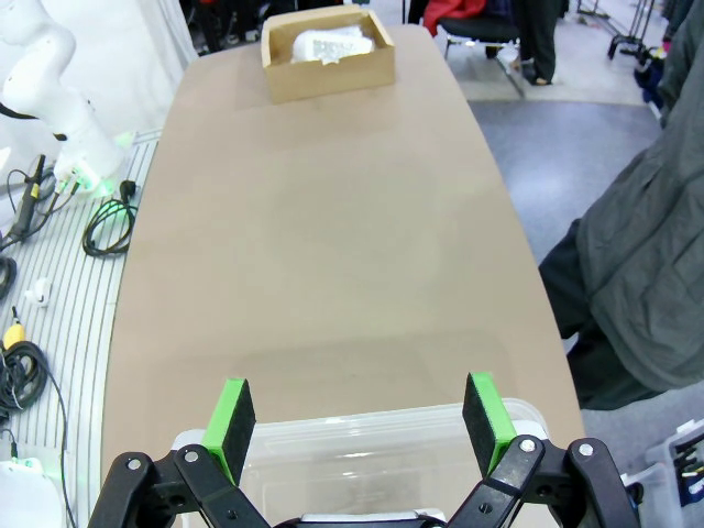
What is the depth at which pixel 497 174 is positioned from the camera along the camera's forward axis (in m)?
0.59

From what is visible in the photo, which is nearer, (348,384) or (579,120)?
(348,384)

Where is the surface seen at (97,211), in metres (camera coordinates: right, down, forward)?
(-0.579, -0.136, 0.775)

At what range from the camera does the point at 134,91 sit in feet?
5.64

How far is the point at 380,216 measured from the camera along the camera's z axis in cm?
56.2

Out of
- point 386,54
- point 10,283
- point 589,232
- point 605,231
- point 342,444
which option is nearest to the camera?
point 342,444

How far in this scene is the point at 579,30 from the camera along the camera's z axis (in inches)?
105.36

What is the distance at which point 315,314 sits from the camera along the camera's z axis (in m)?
0.49

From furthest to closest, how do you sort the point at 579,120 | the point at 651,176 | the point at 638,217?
the point at 579,120 > the point at 638,217 > the point at 651,176

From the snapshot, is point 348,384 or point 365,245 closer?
point 348,384

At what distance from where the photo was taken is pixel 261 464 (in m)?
0.40

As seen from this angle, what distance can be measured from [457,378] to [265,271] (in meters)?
0.28

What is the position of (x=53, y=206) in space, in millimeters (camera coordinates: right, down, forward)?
(-725, -158, 770)

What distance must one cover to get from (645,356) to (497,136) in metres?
1.70

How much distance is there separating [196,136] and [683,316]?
85.7 cm

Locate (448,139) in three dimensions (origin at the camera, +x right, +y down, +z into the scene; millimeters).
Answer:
(159, -222, 635)

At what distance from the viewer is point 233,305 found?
1.669 ft

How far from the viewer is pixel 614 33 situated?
105.31 inches

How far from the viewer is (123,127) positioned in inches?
74.36

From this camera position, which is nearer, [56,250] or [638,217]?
[638,217]

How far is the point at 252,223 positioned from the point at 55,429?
542 millimetres

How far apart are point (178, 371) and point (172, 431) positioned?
0.08 metres

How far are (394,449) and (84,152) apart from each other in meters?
0.90
